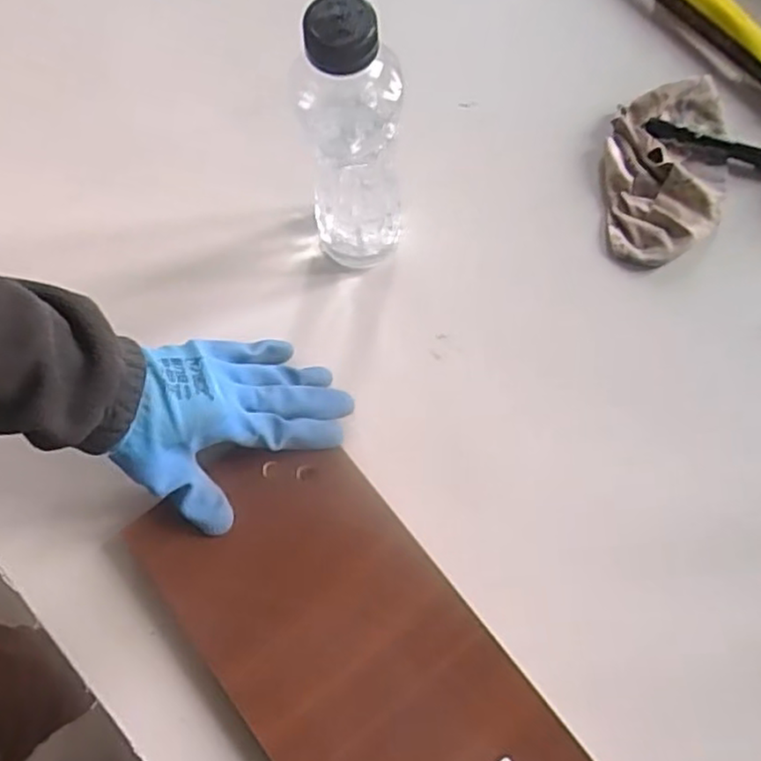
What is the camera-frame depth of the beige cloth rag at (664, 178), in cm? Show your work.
Opposite edges: (661, 85), (666, 263)
Real span across the line of sight ≈ 15.0 cm
Span in pixels = √((666 - 661)² + (263 - 85)²) = 178 px
Focal length ≈ 680 px
Distance = focal length × real span / span in pixels = 680 × 15.0 / 178 = 57.3 cm
